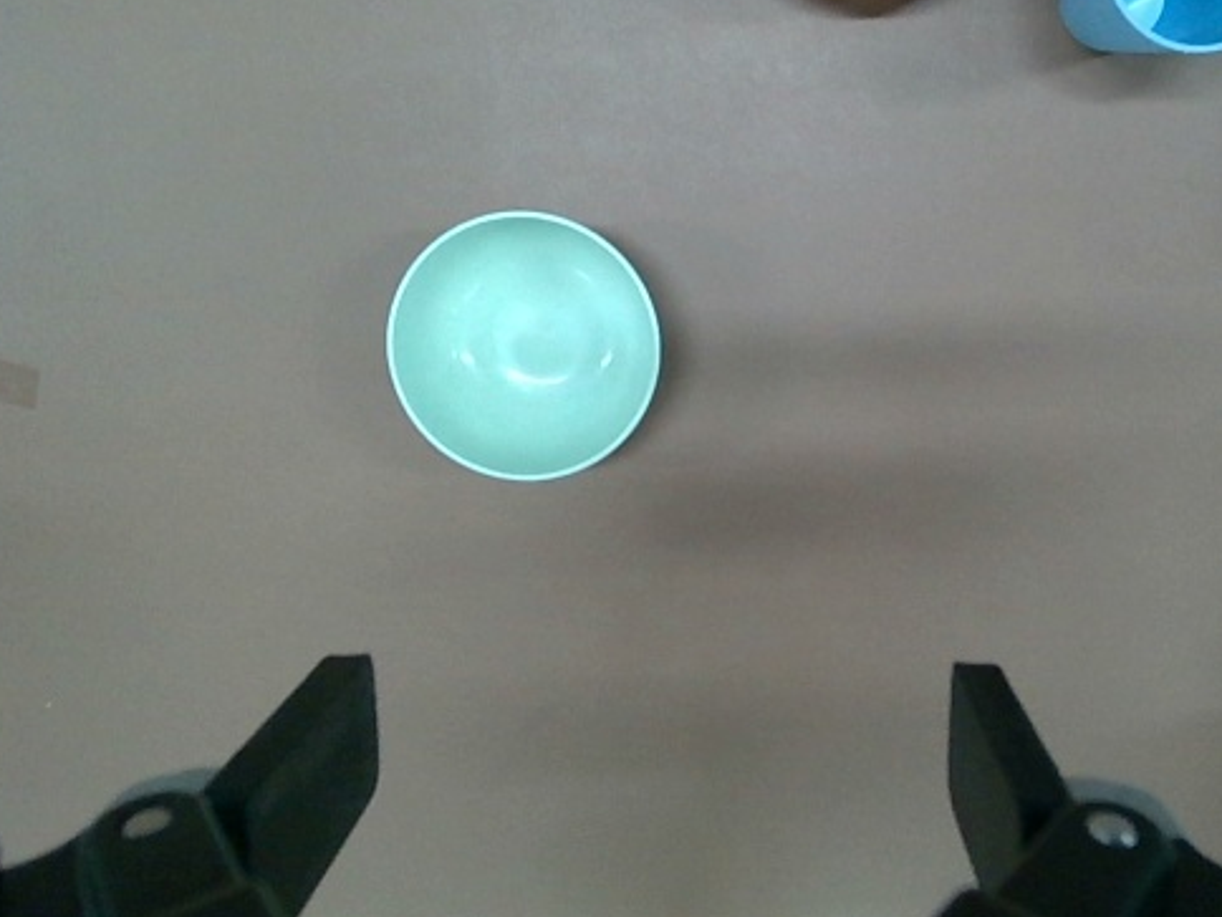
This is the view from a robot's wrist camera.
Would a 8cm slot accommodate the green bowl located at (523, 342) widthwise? no
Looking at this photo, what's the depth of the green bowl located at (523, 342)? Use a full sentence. Looking through the camera, the green bowl located at (523, 342) is about 52.8cm away.
